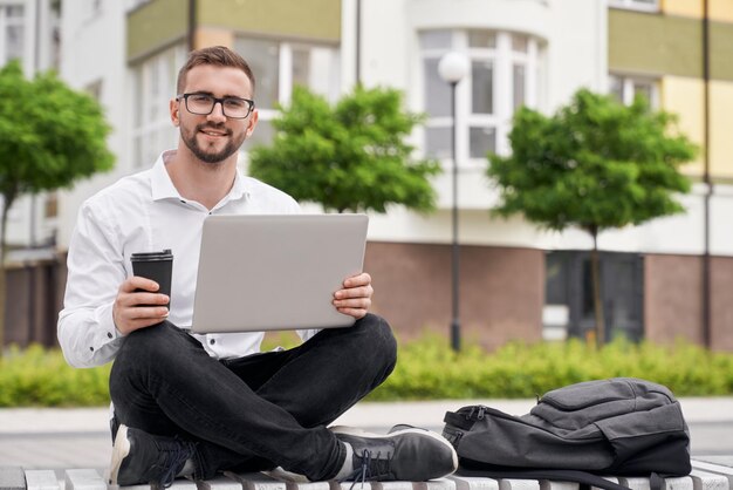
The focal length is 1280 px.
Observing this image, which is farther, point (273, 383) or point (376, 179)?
point (376, 179)

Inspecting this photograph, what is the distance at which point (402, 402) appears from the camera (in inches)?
598

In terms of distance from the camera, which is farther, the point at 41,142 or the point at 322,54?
the point at 322,54

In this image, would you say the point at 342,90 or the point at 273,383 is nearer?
the point at 273,383

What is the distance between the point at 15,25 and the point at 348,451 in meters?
28.7

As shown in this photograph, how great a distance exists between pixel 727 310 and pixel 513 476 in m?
23.6

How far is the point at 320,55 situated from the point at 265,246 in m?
19.4

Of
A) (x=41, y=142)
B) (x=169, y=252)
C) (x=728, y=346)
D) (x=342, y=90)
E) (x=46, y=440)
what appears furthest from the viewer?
(x=728, y=346)

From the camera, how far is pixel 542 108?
24.0 metres

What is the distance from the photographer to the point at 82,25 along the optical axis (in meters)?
26.9

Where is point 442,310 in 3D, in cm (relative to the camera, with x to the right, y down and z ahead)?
(138, 118, 2325)

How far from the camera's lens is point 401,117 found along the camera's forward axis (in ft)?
58.2

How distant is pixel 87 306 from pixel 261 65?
61.4ft

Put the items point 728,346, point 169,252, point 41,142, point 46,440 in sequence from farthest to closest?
point 728,346, point 41,142, point 46,440, point 169,252

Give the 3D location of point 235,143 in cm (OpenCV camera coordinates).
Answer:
(-43, -34, 423)

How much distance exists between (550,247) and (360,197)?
323 inches

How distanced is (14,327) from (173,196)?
27696mm

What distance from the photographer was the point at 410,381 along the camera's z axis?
1537 centimetres

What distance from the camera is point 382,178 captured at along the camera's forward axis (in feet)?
57.4

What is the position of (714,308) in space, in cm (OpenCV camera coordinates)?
(722, 132, 2645)

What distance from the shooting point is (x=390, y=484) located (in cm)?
398

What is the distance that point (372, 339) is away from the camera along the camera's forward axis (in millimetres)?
4117

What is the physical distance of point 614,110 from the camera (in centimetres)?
1877
